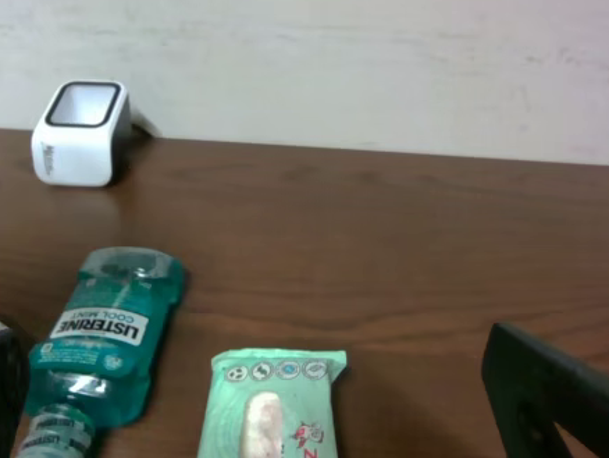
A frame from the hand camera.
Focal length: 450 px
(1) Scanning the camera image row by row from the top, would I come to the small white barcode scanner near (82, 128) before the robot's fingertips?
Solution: yes
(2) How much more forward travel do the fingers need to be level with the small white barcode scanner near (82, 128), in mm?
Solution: 396 millimeters
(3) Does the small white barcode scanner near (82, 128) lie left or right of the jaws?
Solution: left
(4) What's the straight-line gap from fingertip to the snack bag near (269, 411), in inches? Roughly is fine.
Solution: 6 inches
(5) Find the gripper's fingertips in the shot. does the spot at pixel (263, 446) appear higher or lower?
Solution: lower
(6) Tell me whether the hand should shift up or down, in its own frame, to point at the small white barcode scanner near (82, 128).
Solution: down
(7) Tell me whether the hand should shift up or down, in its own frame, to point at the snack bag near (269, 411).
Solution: down
